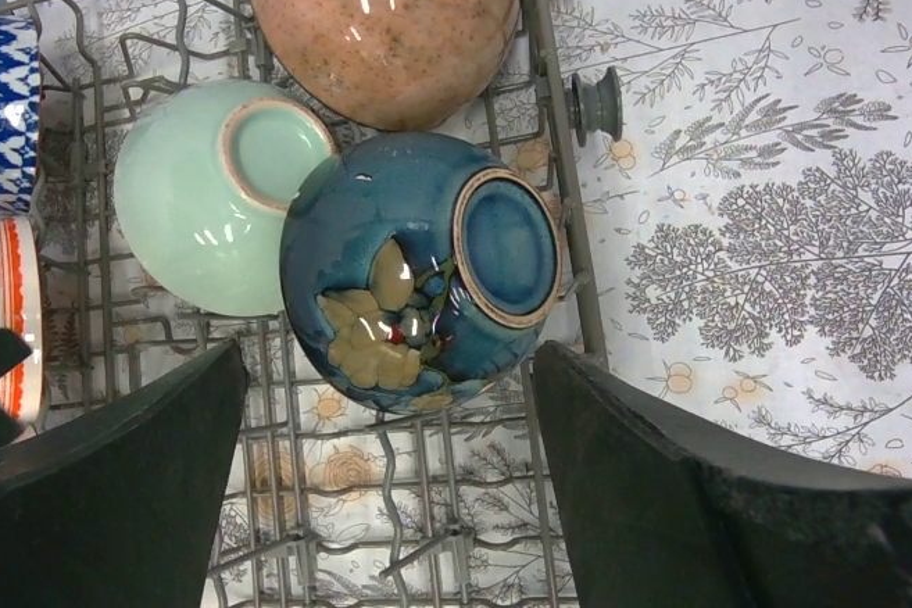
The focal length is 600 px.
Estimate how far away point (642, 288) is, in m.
0.298
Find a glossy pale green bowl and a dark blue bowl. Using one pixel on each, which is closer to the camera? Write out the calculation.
Glossy pale green bowl: pixel (222, 150), depth ≈ 24.1 cm
Dark blue bowl: pixel (419, 232), depth ≈ 20.7 cm
Comparison: 20.7 < 24.1
Answer: dark blue bowl
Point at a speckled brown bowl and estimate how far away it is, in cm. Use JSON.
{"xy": [386, 14], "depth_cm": 23.3}
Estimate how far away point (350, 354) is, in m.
0.222
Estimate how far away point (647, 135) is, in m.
0.305
